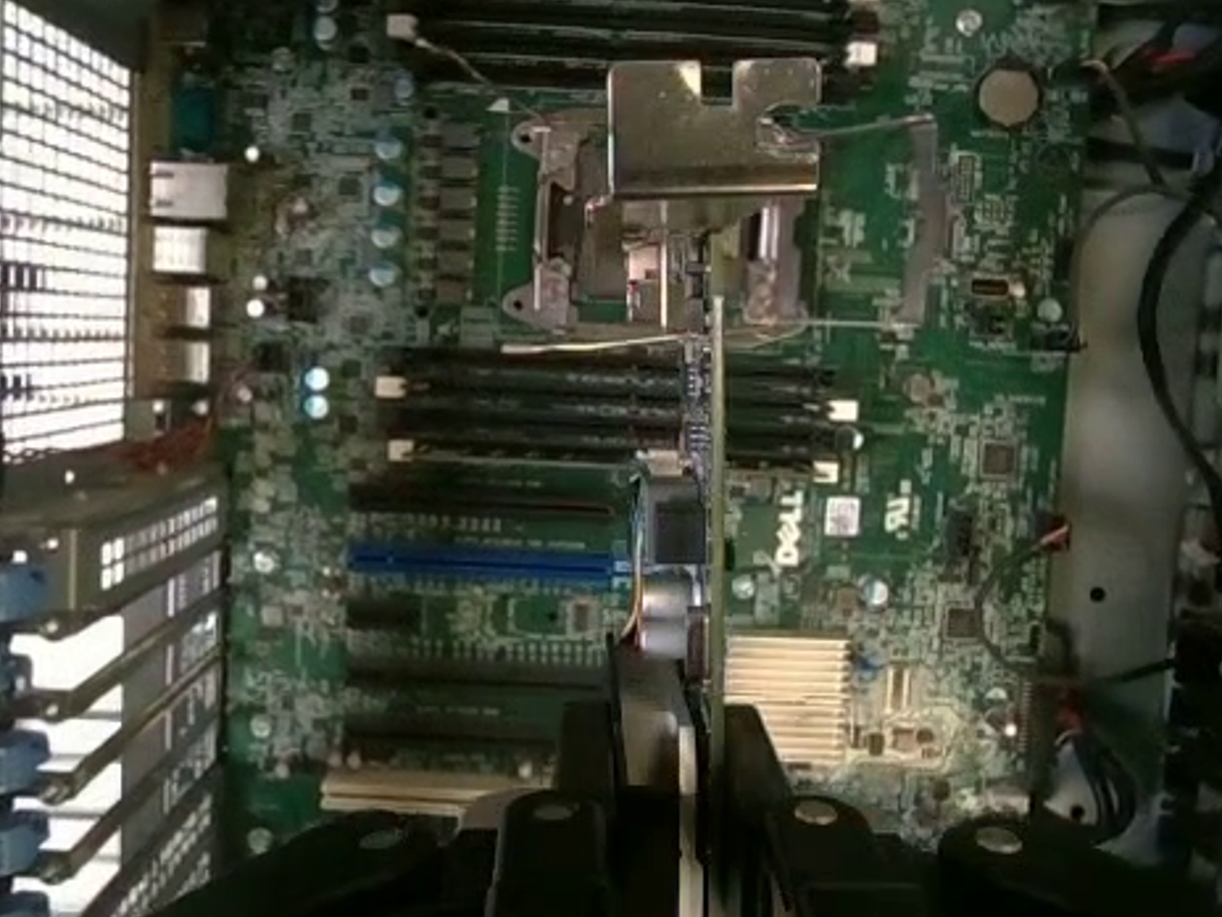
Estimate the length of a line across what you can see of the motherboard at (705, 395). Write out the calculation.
True size ≈ 28.6 cm
Edges: (219, 395), (1062, 395)
Size in pixels = 1062 − 219 = 843 px
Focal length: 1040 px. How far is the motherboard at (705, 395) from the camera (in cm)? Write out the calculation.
Depth = focal length × true size ÷ size in pixels = 1040 × 28.6 ÷ 843 = 35.3 cm
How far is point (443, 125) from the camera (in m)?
0.344
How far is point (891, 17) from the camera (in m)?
0.342
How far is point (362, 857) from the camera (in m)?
0.097
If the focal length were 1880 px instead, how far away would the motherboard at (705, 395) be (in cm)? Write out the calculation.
Depth = focal length × true size ÷ size in pixels = 1880 × 28.6 ÷ 843 = 63.8 cm
